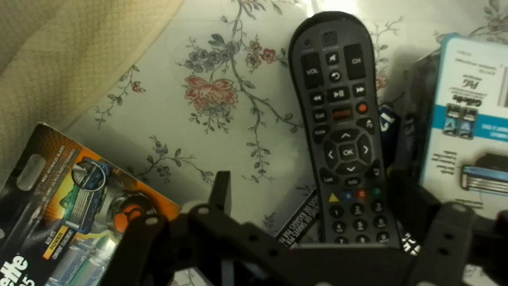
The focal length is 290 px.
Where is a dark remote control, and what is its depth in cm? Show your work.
Pixel: (330, 47)
Endpoints: (307, 137), (379, 127)
Size in pixels = √((379 - 307)² + (137 - 127)²) = 73 px
Real size ≈ 4.4 cm
Depth = focal length · real size / size in pixels = 290 · 4.4 / 73 = 17.5 cm
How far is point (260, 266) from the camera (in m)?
0.080
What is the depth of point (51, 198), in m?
0.212
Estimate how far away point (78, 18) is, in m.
0.179
